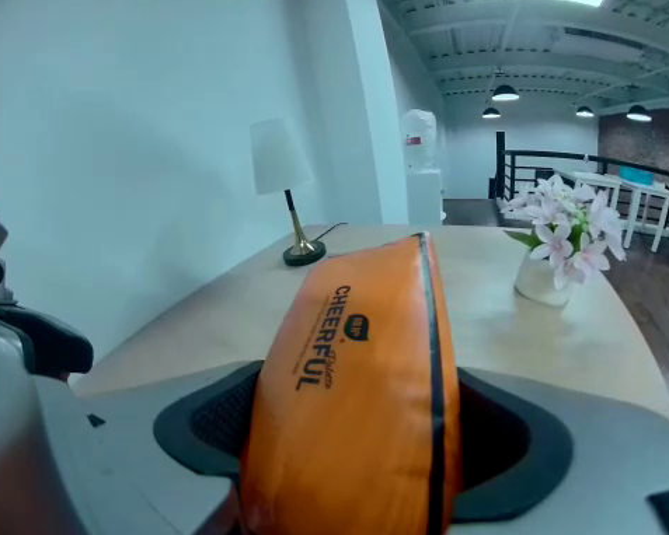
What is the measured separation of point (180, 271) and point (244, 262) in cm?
20.7

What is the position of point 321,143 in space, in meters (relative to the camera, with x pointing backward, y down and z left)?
(-1.000, -0.638, 0.075)

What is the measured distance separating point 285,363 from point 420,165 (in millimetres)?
1722

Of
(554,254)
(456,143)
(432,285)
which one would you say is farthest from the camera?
(456,143)

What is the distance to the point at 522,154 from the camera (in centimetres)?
197.1

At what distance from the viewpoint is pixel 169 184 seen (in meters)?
0.490

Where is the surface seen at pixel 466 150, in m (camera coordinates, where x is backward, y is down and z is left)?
(-4.052, -2.812, -3.073)

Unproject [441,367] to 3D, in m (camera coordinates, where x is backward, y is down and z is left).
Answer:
(-0.068, 0.038, -0.039)

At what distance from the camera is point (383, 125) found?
1.008m

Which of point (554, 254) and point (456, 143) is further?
point (456, 143)

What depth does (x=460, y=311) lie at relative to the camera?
0.974 ft

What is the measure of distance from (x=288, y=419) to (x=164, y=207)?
0.646 metres

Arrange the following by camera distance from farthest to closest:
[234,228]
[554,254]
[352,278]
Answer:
[234,228] > [554,254] > [352,278]

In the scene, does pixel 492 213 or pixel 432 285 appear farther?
pixel 492 213

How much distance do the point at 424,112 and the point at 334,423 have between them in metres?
1.789

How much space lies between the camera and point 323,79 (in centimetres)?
85.2

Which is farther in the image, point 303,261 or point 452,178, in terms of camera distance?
point 452,178

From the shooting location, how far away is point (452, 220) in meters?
2.991

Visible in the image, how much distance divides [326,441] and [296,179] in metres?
0.510

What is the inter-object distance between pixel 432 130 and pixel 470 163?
13.102ft

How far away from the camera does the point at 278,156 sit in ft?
1.498

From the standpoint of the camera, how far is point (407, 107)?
2.208 meters

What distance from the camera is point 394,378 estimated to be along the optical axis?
0.238 ft
